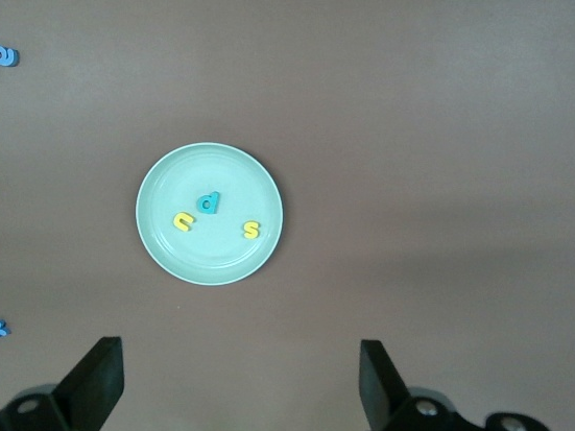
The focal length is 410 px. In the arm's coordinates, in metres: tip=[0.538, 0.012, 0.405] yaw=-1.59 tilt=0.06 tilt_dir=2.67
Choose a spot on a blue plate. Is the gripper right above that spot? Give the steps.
Blue plate: at (210, 210)
Going straight down, the gripper lands at: (268, 198)
Gap right in the picture ~ -0.081 m
Gap up in the picture ~ -0.017 m
Picture right, in the arm's axes = (cos(yaw), sin(yaw)) = (cos(-1.59), sin(-1.59)) = (-0.019, -1.000)
Picture up, in the arm's axes = (-sin(yaw), cos(yaw)) = (1.000, -0.019)
Move = gap right * picture right + gap up * picture up = -0.081 * (-0.019, -1.000) + (-0.017) * (1.000, -0.019) = (-0.015, 0.081) m
Goal = tip + move = (0.538, 0.012) + (-0.015, 0.081) = (0.523, 0.093) m
Distance to move = sqrt((-0.015)**2 + 0.081**2) = 0.082 m
Lined up (within 0.02 m)? 0.082 >= 0.02, so no
